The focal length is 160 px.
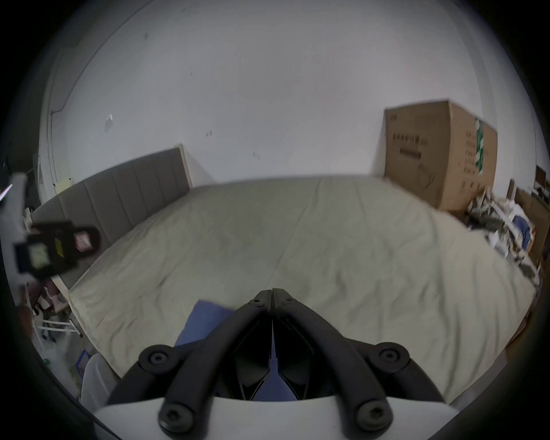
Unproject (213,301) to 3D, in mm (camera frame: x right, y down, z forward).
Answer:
(-118, 156, 277)

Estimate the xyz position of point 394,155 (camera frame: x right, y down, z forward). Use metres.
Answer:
(0.778, -0.424, 0.820)

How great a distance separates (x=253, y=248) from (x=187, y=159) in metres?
1.12

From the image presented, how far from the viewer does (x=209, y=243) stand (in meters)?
0.45

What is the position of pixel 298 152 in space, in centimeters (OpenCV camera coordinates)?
(15.5, -44.8, 101.2)

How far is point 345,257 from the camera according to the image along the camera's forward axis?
1.123 feet

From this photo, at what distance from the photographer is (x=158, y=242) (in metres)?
0.49

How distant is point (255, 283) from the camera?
1.024 ft

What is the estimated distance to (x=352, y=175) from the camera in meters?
0.98

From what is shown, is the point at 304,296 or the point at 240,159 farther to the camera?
the point at 240,159

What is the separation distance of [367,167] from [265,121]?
2.508 feet

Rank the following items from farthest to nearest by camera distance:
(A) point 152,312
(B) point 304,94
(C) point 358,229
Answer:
(B) point 304,94 → (C) point 358,229 → (A) point 152,312

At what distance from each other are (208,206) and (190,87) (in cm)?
99.1

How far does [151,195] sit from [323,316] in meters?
1.02

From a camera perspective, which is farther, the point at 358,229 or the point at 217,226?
the point at 217,226

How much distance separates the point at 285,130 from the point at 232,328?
1096 millimetres

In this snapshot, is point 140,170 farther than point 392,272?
Yes

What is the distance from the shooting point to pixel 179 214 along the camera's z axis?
0.69m

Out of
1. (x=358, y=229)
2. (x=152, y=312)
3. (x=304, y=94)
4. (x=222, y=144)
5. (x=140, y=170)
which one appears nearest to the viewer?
(x=152, y=312)

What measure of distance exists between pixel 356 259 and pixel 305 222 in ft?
0.68

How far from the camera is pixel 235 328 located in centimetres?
6.2

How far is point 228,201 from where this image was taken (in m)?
0.76

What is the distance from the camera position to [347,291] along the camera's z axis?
26.4cm
